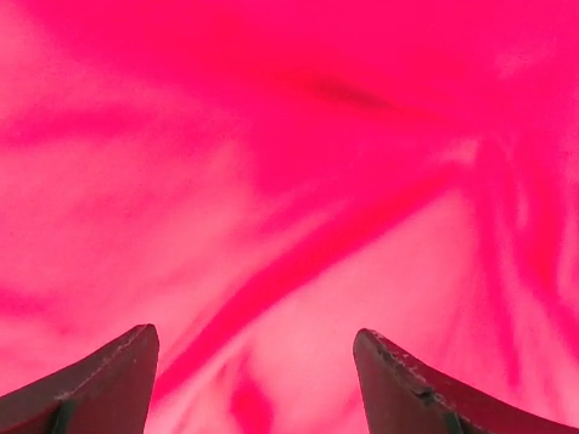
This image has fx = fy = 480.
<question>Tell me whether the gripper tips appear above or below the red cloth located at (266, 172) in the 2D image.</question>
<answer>below</answer>
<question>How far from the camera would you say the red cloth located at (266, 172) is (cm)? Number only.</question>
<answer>19.8</answer>
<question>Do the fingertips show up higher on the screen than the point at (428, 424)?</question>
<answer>yes</answer>
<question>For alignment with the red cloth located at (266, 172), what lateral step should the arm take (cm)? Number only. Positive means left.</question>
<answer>-0.3</answer>
